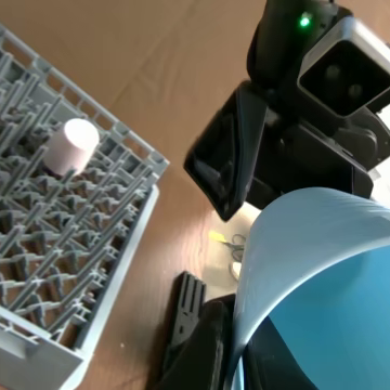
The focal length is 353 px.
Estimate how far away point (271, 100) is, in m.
0.221
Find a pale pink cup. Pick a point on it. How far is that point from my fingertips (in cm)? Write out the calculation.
Where the fingertips would meet: pixel (232, 320), depth ~ 9.5 cm
Pale pink cup: pixel (72, 146), depth ~ 55.2 cm
Forward = object depth - fingertip depth = 55.2 - 9.5 = 45.7 cm
Right of the fingertips ~ -25.7 cm
Down from the fingertips ~ -11.0 cm
Total distance = sqrt(forward**2 + right**2 + down**2) = sqrt(45.7**2 + (-25.7)**2 + (-11.0)**2) = 53.6 cm
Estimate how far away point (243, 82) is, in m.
0.216
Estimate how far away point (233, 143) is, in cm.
18.4
